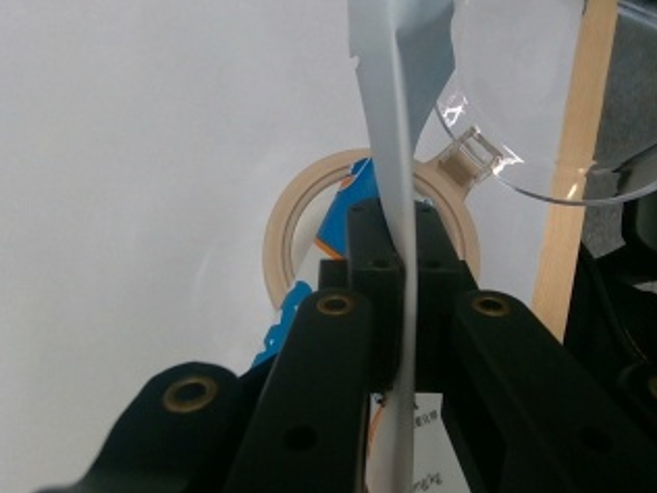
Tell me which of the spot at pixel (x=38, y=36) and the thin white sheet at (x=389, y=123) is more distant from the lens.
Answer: spot at pixel (x=38, y=36)
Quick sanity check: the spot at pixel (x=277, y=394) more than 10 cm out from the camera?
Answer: no
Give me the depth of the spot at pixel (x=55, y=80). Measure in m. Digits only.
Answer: 0.25
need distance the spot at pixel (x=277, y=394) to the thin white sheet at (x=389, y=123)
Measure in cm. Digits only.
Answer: 6
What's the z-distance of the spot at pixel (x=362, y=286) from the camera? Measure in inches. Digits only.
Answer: 3
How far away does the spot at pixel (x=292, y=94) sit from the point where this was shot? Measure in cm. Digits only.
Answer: 27
